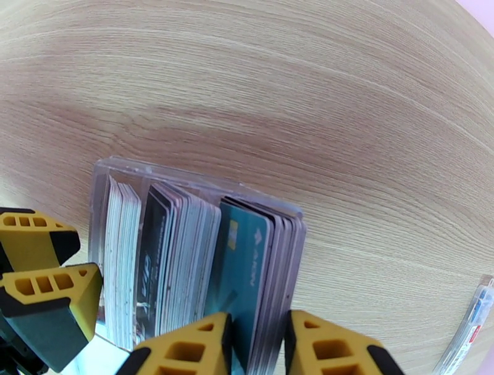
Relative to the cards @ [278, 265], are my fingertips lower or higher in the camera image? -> lower
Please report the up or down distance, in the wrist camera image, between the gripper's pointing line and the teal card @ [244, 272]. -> up: 19mm
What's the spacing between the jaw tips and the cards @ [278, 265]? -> 27mm
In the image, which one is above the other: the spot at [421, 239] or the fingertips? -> the spot at [421, 239]
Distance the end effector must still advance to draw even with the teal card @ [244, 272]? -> 9mm
